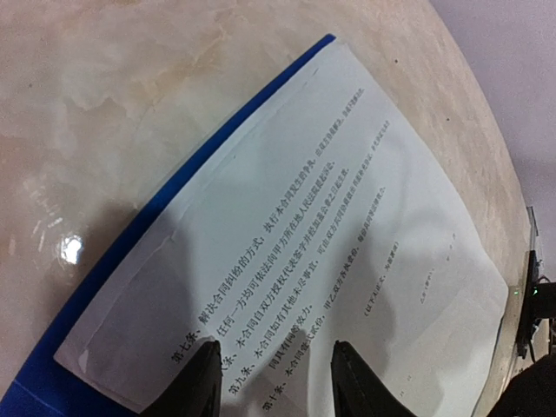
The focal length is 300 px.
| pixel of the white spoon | not visible |
| distance from camera to the point at 418,344 | 0.161m |
| depth reading for the point at 421,326 | 0.166m |
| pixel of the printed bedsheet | no printed bedsheet in view |
| desk position in the image | 104,104 |
